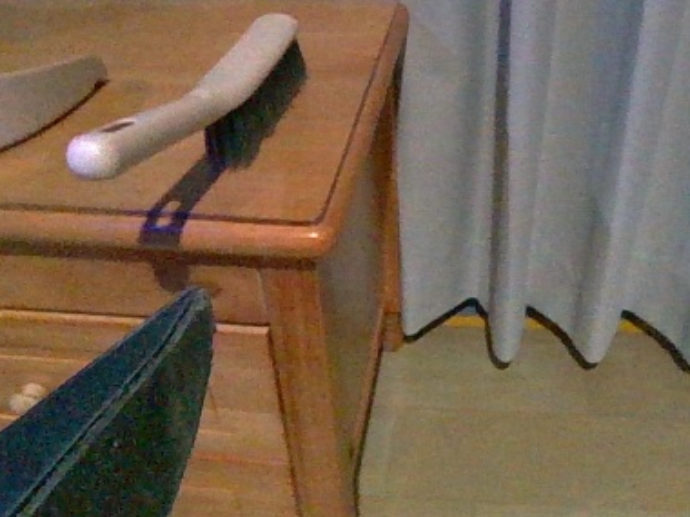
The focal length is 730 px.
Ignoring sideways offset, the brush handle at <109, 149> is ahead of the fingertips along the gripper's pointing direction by 21.3 cm.
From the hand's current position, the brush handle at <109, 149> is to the left.
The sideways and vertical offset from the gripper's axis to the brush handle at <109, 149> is 16.2 cm to the left and 9.5 cm down.
